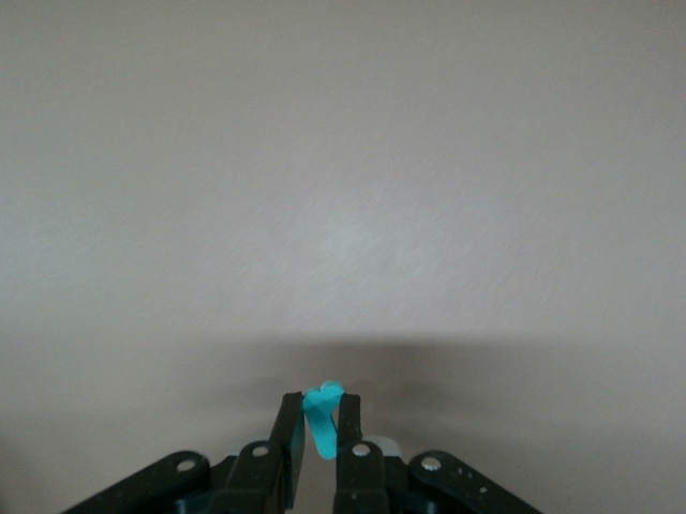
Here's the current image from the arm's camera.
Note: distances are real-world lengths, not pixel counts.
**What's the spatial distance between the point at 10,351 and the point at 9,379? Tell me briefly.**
Close to 0.013 metres.

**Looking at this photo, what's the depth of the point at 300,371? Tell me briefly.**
The camera is 0.191 metres from the point at 300,371.

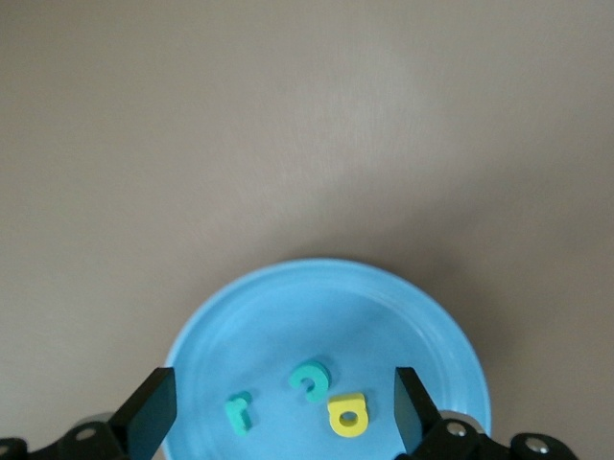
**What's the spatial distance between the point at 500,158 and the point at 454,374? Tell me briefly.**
Close to 0.133 metres.

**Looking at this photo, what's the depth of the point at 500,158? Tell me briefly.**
The camera is 0.224 metres from the point at 500,158.

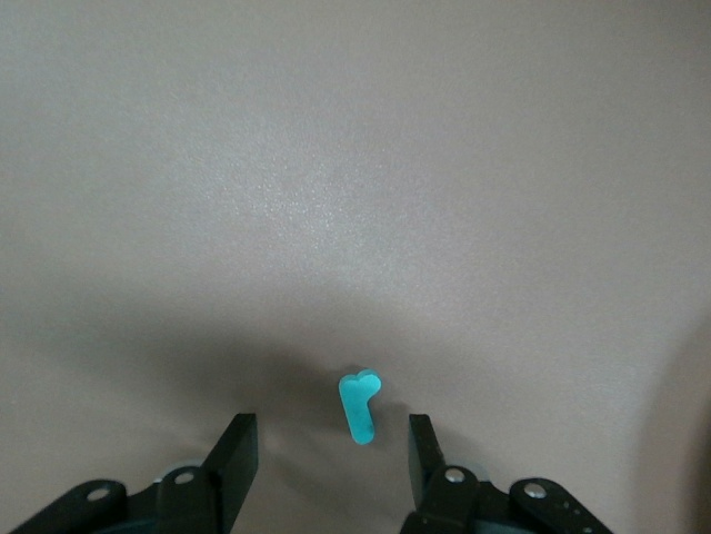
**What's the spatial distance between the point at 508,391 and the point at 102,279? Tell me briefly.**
Close to 0.166 metres.

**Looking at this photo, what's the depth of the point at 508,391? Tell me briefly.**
The camera is 0.177 metres from the point at 508,391.

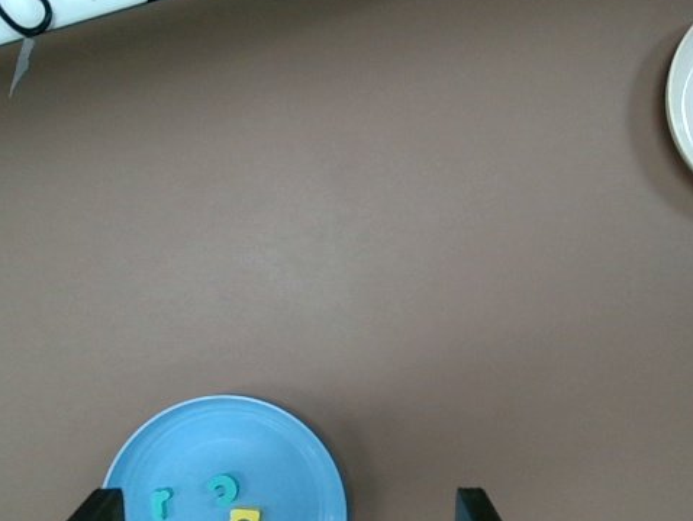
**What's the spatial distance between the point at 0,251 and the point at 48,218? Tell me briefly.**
Close to 0.049 metres.

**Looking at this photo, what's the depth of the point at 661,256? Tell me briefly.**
The camera is 0.508 metres from the point at 661,256.

